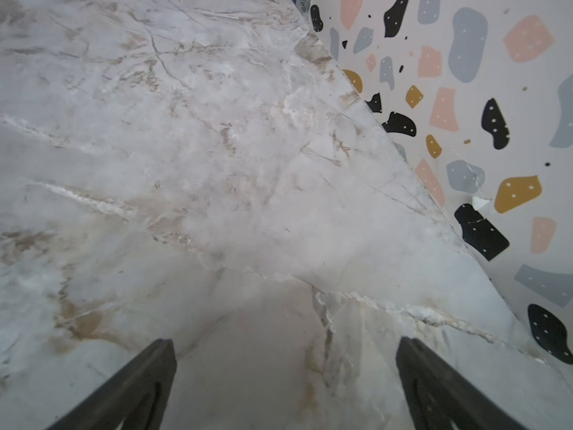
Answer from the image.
Prompt: Give me the direct distance from point column 324, row 234 to point column 139, row 315. (in centimeters)
Response: 13

Prompt: From the camera's point of view, which is nearer: point column 102, row 365 or point column 87, row 85?
Response: point column 102, row 365

Prompt: What's the camera's distance to point column 324, row 234 (centimeters)?
Response: 18

Prompt: What's the distance to point column 238, row 401 from the camera position (centimeters)?
Response: 13

Prompt: I need to know which of point column 386, row 313 and point column 475, row 127 is farther from the camera.
Response: point column 475, row 127

Prompt: Point column 386, row 313 from point column 238, row 401, distance (centimeters)?
Response: 10

